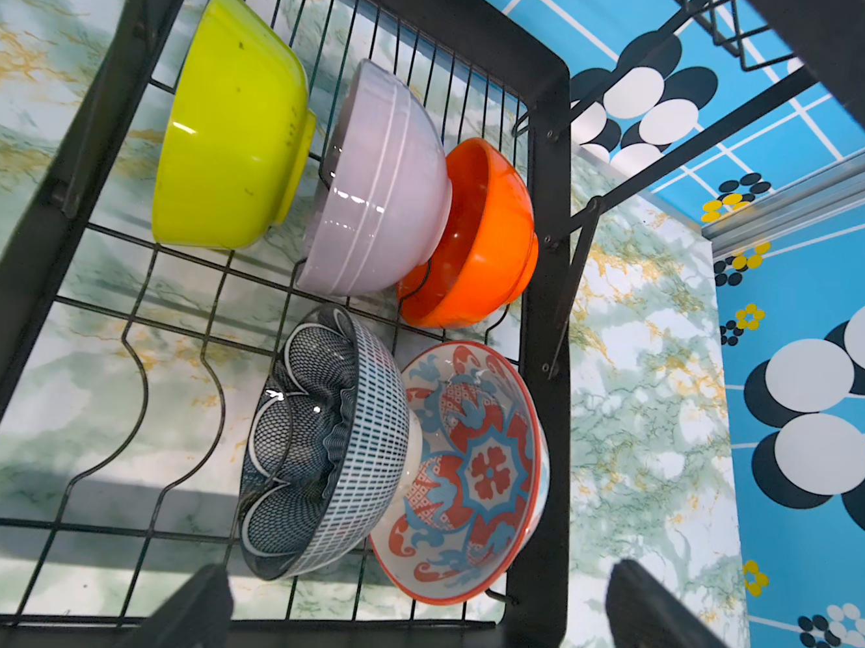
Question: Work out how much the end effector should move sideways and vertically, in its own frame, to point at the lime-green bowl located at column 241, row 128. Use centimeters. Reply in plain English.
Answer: Aligning the claw with the lime-green bowl located at column 241, row 128 in gripper coordinates takes 6.9 cm to the left and 8.0 cm up.

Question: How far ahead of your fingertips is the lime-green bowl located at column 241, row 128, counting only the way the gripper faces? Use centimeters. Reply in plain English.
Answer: The remaining forward travel before the fingers are even with the lime-green bowl located at column 241, row 128 is 13.2 cm.

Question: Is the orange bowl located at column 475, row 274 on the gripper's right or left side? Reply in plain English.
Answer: To reach the orange bowl located at column 475, row 274, the hand has to go right.

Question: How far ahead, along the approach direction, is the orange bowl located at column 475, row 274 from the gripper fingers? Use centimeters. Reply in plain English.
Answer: The forward offset of the orange bowl located at column 475, row 274 from the gripper's fingertips along the gripper's pointing direction is 15.7 cm.

